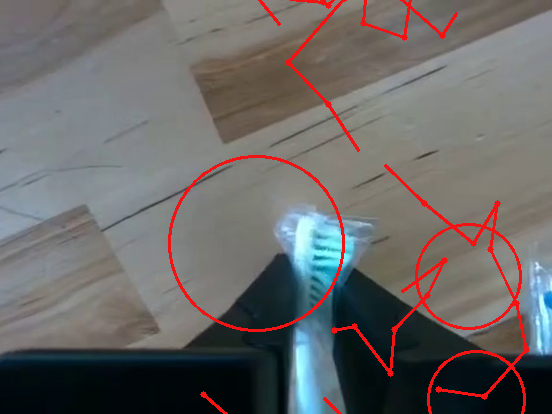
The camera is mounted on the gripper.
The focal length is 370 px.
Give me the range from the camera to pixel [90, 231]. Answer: 9.7 cm
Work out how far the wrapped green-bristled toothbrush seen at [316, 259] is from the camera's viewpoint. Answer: 9.7 cm
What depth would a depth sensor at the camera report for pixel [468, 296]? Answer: 11.9 cm
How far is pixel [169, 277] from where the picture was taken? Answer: 10.4 cm
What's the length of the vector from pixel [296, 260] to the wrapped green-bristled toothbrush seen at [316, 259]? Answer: 0.5 cm
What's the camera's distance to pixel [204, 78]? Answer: 8.9 cm
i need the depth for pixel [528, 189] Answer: 11.0 cm
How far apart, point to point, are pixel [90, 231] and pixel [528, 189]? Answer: 12.5 cm
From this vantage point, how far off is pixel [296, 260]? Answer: 9.8 cm
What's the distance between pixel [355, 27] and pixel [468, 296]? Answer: 8.8 cm
